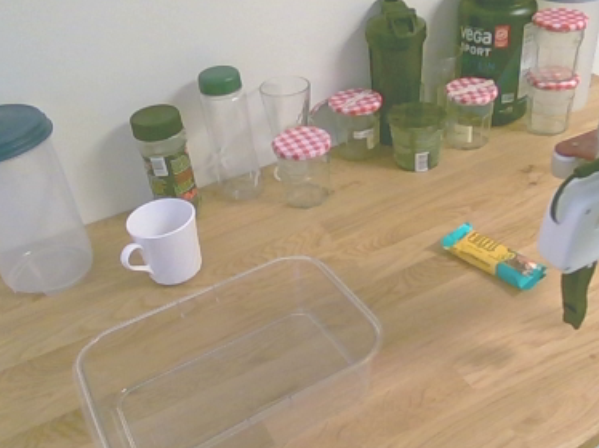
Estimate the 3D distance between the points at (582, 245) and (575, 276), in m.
0.064
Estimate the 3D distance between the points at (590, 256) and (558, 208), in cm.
6.5
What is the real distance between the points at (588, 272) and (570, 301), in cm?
5.2
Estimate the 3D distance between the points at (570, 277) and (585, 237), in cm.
7.9
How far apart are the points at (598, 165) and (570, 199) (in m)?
0.034
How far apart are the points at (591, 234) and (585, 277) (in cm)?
6.1
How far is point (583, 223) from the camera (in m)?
0.512
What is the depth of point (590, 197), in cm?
50.3
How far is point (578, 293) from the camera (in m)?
0.593
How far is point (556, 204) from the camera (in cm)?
51.0
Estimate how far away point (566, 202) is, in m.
0.510
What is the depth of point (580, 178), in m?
0.501
